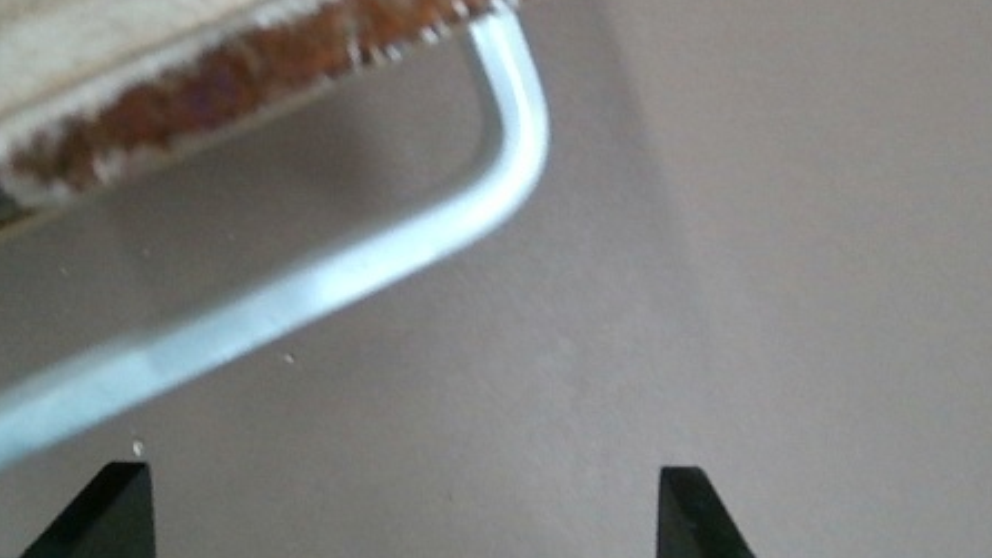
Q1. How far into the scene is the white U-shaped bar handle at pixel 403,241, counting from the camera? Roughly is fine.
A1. about 14 cm

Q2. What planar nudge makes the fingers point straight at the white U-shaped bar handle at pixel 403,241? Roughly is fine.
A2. right: 0 cm, then up: 6 cm

